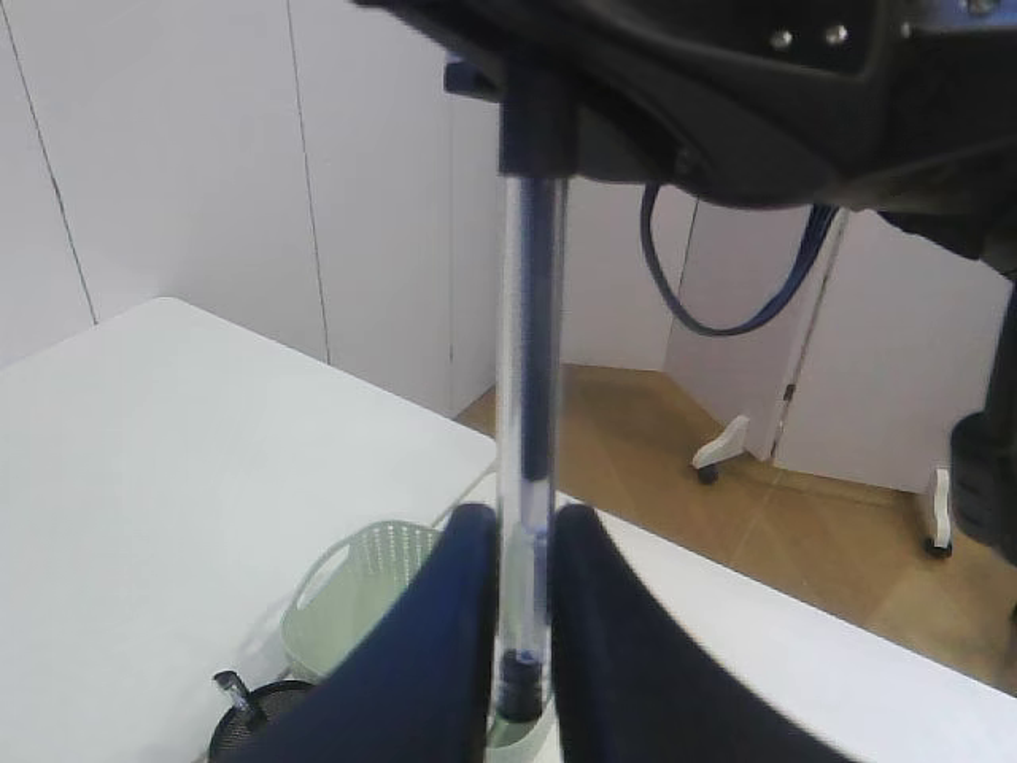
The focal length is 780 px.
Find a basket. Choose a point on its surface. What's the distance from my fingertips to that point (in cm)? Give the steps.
Where the fingertips would meet: pixel (524, 561), depth ≈ 12.0 cm
Basket: pixel (337, 604), depth ≈ 64.7 cm
Forward = object depth - fingertip depth = 64.7 - 12.0 = 52.7 cm
Right of the fingertips ≈ -14.4 cm
Down from the fingertips ≈ 17.3 cm
Distance = √(forward² + right² + down²) = √(52.7² + (-14.4)² + 17.3²) = 57.3 cm
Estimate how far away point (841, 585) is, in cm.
171.8
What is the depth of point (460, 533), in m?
0.105
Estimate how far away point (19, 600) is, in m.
0.696
